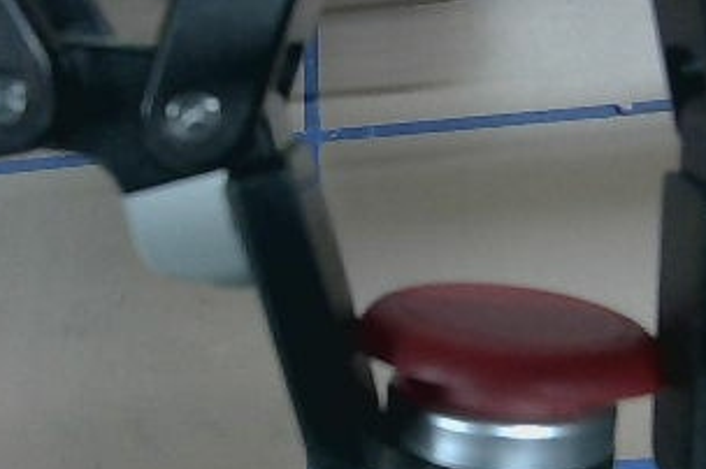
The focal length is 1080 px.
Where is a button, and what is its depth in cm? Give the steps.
Pixel: (509, 347)
Edges: (365, 351), (658, 351)
Span in pixels = 658 - 365 = 293 px
Actual span ≈ 3.7 cm
Depth = focal length * actual span / span in pixels = 1080 * 3.7 / 293 = 13.6 cm
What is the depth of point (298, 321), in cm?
12.9
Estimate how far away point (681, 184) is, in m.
0.127
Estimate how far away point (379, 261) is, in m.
0.641
